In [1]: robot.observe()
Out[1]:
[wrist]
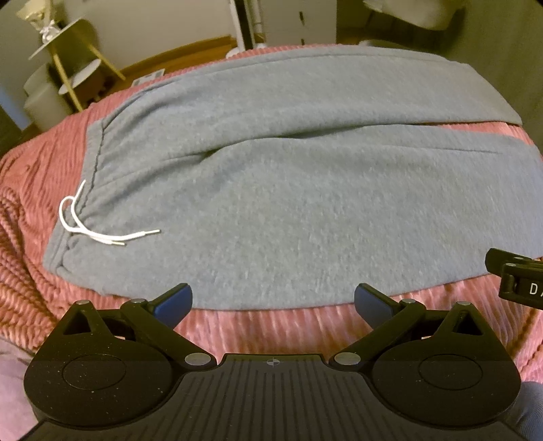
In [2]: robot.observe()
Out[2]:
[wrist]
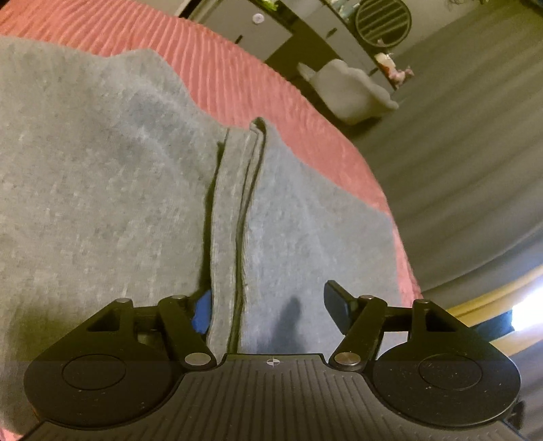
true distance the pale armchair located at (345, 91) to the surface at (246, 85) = 97.0 centimeters
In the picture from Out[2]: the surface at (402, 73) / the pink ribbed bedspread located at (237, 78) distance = 154.9 centimeters
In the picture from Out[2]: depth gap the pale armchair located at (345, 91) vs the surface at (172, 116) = 92.4 centimeters
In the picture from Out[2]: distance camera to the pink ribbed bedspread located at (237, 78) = 29.7 centimeters
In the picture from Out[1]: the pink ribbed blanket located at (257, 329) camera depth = 25.1 centimeters
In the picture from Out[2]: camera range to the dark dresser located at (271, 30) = 95.6 centimeters
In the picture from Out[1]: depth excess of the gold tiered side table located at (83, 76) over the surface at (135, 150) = 80.2 centimeters
